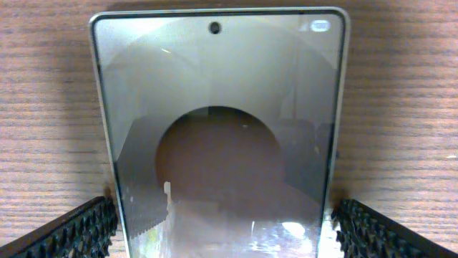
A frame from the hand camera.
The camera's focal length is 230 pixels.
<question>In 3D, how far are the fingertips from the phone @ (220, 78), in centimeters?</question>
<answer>5.5</answer>
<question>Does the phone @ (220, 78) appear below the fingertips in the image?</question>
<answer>no</answer>
